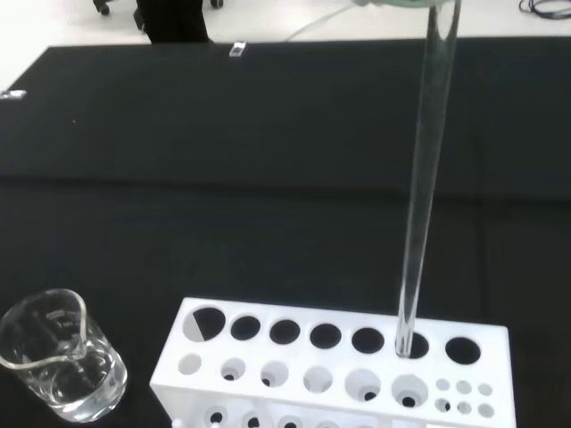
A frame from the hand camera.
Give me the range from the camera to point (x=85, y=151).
721 millimeters
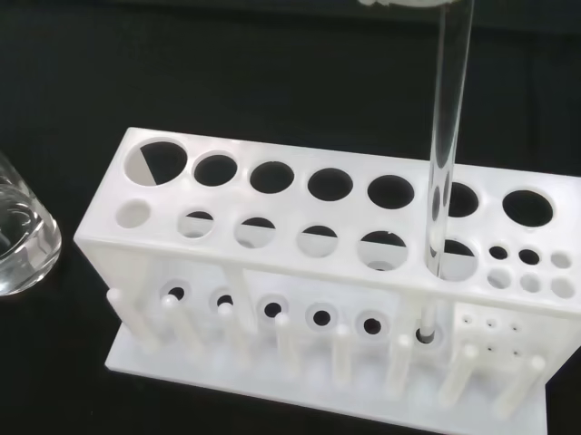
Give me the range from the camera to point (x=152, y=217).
259 millimeters
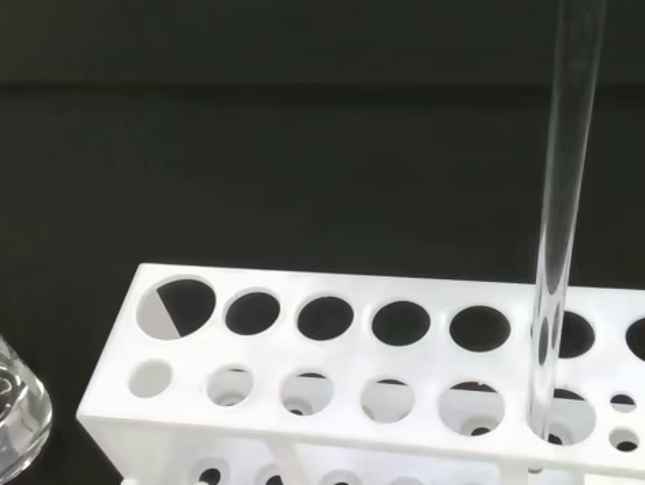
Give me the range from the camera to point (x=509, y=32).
551 millimeters
